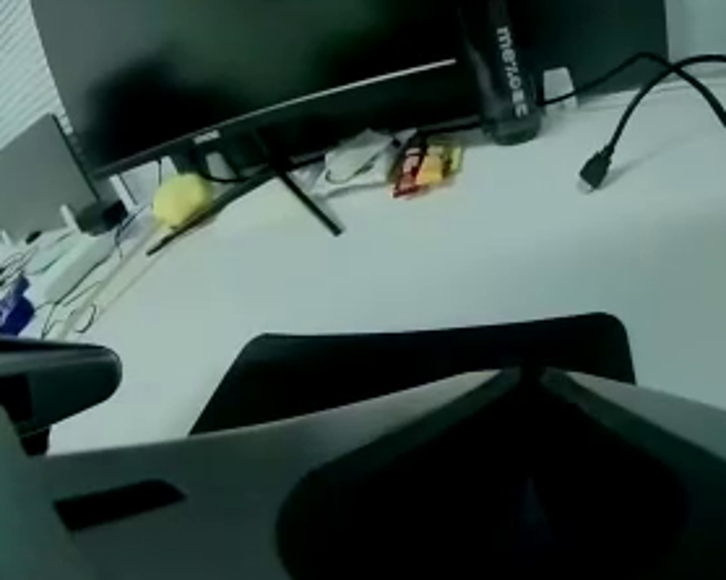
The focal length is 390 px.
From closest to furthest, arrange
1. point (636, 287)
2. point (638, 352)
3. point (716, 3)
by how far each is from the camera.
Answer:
1. point (638, 352)
2. point (636, 287)
3. point (716, 3)

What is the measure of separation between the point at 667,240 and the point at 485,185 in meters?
0.179

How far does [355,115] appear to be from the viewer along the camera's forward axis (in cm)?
50.4

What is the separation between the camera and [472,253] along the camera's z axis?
278 mm

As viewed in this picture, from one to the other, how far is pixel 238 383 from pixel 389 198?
21.6cm

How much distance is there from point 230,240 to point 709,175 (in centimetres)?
49.0

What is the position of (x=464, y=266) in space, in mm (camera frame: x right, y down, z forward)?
(69, -15, 272)

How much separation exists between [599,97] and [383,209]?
29.7cm

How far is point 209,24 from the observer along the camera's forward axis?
1.166ft

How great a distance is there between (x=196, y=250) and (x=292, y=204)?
13.1 cm

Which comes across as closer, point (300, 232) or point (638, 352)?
point (638, 352)

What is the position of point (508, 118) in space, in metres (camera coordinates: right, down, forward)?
(0.140, -0.175, 0.359)

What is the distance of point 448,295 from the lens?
0.259 m

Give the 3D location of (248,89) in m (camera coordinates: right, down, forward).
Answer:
(-0.125, -0.187, 0.381)

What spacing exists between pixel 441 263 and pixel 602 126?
243mm

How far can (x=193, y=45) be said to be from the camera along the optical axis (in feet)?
1.240

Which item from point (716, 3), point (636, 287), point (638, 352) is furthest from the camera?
point (716, 3)

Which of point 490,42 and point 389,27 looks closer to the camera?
point 389,27

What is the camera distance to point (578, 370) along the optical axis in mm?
171

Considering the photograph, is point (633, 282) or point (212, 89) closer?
point (633, 282)

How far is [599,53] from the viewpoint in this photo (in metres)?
0.329

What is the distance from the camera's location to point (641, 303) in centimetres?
17.8

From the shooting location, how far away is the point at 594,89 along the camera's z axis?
14.54 inches
